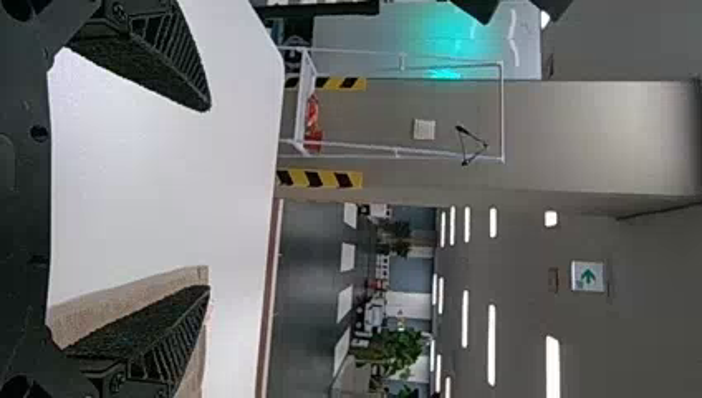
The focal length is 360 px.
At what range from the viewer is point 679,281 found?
6.932 feet

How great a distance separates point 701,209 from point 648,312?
2.588 ft

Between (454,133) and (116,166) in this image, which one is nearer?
(116,166)

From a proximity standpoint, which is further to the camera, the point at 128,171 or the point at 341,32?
the point at 341,32

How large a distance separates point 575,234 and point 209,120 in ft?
12.376

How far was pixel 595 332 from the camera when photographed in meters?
2.954

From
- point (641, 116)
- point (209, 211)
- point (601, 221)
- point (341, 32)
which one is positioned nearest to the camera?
point (209, 211)

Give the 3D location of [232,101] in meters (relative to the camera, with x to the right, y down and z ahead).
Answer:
(-0.162, -0.131, 0.489)

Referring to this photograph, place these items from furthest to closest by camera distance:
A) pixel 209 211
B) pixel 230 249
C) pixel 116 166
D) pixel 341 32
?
pixel 341 32
pixel 230 249
pixel 209 211
pixel 116 166

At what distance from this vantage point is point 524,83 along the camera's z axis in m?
2.171

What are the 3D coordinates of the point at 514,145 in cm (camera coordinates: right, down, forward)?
(96.5, -31.0, 211.6)

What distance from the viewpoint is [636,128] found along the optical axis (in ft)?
6.664

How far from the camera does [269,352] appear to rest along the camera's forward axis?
3.034 m

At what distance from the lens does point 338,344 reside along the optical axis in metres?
6.846

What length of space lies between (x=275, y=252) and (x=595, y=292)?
271.5 cm

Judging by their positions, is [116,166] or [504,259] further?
[504,259]

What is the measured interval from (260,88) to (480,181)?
1.781 meters

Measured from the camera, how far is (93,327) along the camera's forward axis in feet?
0.922

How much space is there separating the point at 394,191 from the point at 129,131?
2115mm

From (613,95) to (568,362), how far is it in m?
2.563

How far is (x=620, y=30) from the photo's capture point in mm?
2830

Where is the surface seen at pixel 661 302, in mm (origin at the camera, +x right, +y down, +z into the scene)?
(1959, 663, 2242)

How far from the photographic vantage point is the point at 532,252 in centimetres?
443.4
